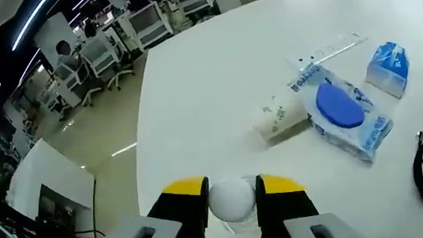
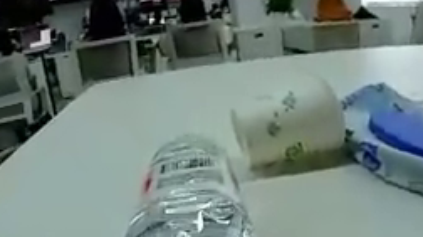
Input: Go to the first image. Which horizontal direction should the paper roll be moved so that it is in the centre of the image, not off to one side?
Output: left
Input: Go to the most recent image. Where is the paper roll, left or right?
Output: right
